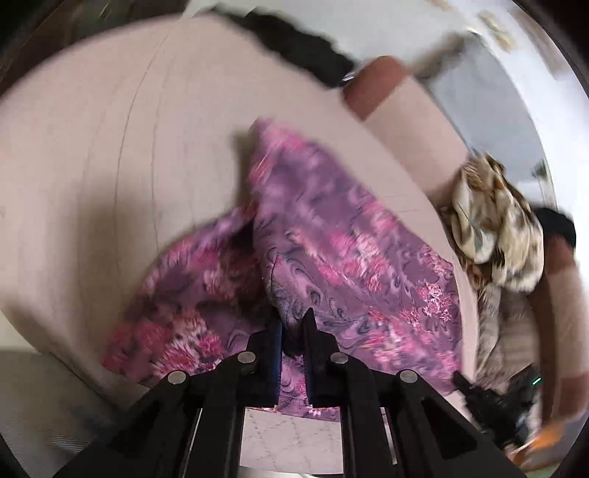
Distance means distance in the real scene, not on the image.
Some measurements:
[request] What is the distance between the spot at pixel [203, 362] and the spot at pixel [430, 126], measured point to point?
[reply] approximately 0.767 m
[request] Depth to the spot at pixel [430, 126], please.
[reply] approximately 0.508 m
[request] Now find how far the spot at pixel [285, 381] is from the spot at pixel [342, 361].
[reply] approximately 0.114 m
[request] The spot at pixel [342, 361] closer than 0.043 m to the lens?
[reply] no
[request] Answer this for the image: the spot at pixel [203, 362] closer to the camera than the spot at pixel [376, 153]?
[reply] yes
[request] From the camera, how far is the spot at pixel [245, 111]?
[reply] approximately 0.300 m
